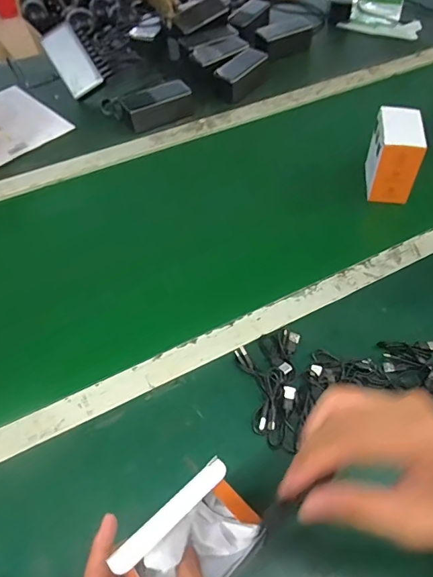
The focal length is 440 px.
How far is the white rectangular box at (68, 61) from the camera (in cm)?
87.2
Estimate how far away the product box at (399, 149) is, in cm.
73.4
